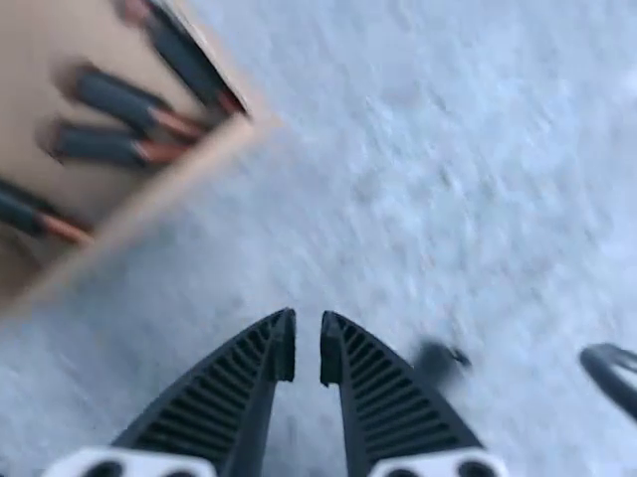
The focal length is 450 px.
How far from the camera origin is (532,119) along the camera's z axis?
18.9 centimetres

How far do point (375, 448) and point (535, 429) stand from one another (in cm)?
18.4

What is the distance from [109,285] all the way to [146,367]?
0.049 m

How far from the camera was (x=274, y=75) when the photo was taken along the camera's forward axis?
19.9 centimetres

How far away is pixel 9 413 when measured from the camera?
268mm

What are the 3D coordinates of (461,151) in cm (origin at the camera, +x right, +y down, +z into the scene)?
(5.7, -3.8, 19.6)

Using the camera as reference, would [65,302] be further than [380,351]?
Yes

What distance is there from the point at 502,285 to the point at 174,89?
0.175m

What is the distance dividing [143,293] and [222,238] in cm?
5.5

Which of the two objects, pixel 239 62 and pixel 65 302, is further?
pixel 65 302

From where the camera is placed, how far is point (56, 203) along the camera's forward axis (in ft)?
0.745

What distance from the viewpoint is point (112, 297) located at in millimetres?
238

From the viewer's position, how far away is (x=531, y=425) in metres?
0.227

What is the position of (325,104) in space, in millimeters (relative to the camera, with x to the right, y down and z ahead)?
(-2, -59, 199)

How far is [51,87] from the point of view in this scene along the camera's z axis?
0.214 meters

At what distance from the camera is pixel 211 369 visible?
10.0cm

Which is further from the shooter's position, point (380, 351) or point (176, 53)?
point (176, 53)

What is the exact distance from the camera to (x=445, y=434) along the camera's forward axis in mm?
82

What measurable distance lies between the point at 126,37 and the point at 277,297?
0.139 metres

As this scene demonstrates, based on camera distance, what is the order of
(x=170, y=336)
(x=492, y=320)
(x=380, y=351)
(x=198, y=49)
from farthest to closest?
(x=170, y=336)
(x=492, y=320)
(x=198, y=49)
(x=380, y=351)

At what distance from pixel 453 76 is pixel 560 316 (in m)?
0.120

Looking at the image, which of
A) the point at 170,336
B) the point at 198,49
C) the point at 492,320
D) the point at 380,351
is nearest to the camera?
the point at 380,351

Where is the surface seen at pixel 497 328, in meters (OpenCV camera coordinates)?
(0.079, 0.043, 0.214)
